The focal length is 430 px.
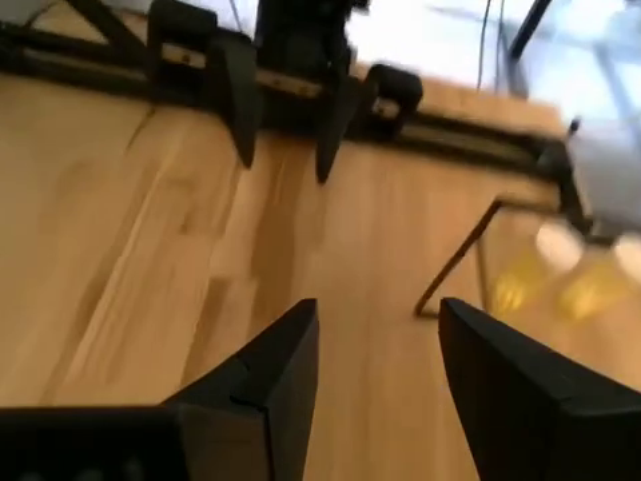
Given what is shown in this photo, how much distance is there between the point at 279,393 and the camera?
65 mm

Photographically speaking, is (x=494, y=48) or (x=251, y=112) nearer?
(x=251, y=112)

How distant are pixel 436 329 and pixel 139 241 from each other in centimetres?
30.2

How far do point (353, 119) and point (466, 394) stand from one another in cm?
27.4

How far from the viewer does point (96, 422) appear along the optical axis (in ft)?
0.118

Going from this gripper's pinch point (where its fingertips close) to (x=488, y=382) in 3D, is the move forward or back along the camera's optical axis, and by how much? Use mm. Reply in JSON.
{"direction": "back", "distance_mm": 32}

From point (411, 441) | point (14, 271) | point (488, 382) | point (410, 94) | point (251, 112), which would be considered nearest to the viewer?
point (488, 382)

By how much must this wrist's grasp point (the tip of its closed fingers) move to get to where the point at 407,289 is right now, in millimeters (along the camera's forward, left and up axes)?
(333, -74, -32)

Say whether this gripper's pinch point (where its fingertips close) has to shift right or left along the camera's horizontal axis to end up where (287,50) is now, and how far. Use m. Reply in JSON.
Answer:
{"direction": "left", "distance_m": 0.039}

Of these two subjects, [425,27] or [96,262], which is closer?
[96,262]

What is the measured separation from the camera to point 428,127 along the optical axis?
575mm

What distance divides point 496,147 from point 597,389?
0.576m

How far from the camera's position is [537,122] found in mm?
637

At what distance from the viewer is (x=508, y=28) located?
8.275 feet

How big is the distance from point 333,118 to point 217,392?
0.272 metres

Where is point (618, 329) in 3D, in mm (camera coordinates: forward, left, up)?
(275, -199, -59)

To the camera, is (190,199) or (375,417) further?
(190,199)

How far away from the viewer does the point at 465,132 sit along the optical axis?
0.580m

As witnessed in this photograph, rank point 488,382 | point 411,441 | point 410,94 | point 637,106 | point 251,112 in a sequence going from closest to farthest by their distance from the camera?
1. point 488,382
2. point 251,112
3. point 410,94
4. point 411,441
5. point 637,106

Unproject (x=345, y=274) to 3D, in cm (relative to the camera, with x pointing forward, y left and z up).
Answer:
(44.1, -2.6, -3.5)

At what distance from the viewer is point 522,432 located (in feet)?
0.214

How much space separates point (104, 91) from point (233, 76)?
0.338 metres

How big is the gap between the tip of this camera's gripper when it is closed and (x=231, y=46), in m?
0.229

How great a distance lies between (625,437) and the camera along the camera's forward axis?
0.145ft

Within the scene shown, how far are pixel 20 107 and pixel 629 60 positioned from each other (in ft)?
10.559

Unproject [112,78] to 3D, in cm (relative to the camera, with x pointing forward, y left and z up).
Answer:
(53.1, 24.9, 19.5)

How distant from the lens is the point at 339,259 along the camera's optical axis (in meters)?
0.450
